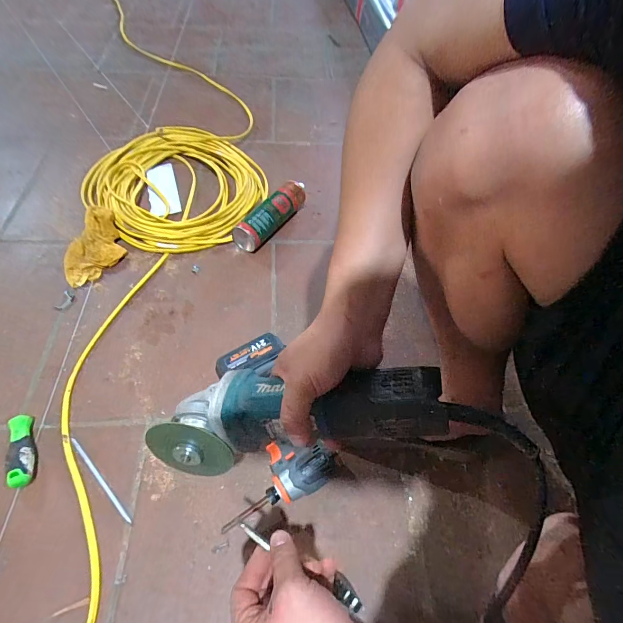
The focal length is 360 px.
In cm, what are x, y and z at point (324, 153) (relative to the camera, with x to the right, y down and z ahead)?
(3.8, -45.4, 104.8)

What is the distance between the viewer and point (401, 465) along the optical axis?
22.35 inches

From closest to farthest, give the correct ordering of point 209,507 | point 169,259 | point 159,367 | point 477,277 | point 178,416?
point 477,277
point 178,416
point 209,507
point 159,367
point 169,259

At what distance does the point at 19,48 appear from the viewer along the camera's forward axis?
1282 mm

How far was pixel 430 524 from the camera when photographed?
52.5cm

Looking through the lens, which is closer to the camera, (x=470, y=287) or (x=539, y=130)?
(x=539, y=130)

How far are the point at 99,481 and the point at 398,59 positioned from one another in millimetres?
647

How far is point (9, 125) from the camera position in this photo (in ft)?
3.394

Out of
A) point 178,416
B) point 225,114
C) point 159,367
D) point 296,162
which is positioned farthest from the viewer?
point 225,114

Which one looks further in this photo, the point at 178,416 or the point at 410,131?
the point at 178,416

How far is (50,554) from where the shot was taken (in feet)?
1.609

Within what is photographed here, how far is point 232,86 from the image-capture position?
1196mm

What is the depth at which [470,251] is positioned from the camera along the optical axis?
27.4cm

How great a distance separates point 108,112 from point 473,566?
1.397 m

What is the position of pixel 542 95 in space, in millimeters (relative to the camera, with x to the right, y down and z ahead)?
(131, -122, 206)

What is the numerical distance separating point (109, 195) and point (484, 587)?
3.260ft

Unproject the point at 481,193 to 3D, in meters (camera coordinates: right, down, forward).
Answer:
(0.114, -0.079, 0.243)

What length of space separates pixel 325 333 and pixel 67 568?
491 mm

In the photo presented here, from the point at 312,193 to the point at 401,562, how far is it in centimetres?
75.9

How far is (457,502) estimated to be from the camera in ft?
1.771

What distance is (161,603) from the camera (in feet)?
1.519

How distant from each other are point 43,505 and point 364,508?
18.22 inches

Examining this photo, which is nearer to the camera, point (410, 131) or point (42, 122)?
point (410, 131)
